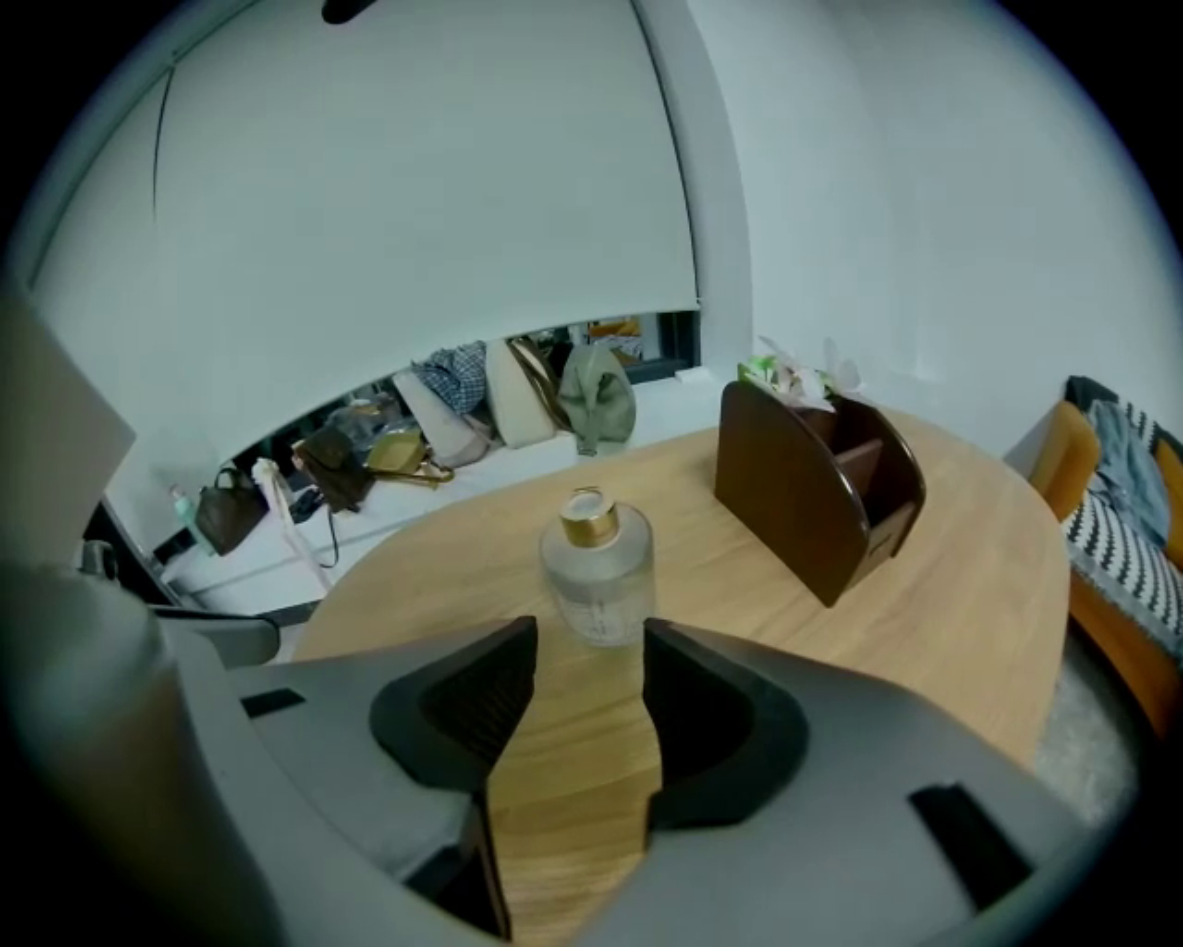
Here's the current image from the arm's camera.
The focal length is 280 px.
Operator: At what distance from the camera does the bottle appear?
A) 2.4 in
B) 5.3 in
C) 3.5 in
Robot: B
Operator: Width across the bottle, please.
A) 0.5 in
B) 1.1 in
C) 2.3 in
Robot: C
